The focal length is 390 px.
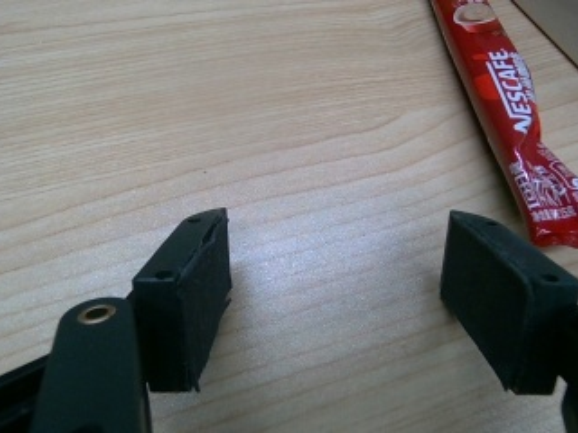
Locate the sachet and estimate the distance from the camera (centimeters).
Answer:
(524, 127), 11.4 centimeters

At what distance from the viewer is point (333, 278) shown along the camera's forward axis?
11.0 centimetres

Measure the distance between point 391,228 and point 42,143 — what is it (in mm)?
120

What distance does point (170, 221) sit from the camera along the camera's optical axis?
120 millimetres

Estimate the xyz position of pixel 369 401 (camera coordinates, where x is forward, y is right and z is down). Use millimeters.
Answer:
(94, 19, 45)

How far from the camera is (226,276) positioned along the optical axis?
0.096 metres

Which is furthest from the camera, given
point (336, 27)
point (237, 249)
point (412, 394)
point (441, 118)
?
point (336, 27)

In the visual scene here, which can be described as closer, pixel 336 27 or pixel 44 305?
pixel 44 305

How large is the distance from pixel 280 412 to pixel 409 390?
0.032m

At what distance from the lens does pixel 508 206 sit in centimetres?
12.1

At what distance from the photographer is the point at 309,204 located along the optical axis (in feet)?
0.400

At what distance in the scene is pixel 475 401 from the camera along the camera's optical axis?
0.093 m

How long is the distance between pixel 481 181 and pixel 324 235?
0.182ft

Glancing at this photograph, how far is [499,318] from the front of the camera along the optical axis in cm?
7.0

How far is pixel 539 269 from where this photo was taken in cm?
6.5

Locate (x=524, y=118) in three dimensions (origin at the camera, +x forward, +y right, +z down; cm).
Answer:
(11.5, 7.1, -3.0)

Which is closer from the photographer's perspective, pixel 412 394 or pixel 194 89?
pixel 412 394

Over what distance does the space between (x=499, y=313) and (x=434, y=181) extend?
64mm
